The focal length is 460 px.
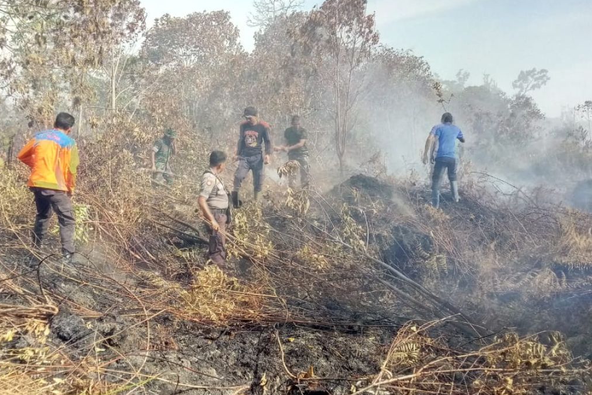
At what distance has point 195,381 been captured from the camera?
301cm

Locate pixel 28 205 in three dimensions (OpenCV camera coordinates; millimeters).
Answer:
(-3503, 99, 5970)

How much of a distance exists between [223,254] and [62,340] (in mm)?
1962

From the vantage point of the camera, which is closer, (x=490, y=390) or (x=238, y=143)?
(x=490, y=390)

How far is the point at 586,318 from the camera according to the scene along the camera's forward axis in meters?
4.19

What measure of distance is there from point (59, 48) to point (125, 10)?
13.6 feet

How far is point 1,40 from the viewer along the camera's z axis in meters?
8.05

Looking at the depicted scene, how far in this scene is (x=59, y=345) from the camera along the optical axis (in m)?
3.21

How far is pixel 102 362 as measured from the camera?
3.00m

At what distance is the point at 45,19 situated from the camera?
26.3 feet

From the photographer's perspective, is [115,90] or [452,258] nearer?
[452,258]

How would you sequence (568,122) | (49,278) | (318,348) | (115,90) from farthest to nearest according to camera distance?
(568,122), (115,90), (49,278), (318,348)

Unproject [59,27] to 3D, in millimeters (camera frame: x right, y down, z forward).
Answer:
(-4169, -2994, 8092)

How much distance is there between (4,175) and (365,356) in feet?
17.0

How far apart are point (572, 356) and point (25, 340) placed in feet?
13.5

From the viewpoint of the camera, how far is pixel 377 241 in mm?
6550

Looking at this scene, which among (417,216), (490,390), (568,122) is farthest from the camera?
(568,122)

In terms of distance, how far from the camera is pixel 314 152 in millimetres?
14712

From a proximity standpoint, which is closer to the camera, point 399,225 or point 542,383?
point 542,383

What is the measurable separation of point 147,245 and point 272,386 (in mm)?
3317

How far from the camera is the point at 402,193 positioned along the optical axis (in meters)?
8.26

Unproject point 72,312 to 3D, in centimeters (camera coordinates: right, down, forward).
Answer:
(-182, 93, 370)

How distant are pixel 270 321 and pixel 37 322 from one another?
5.90ft
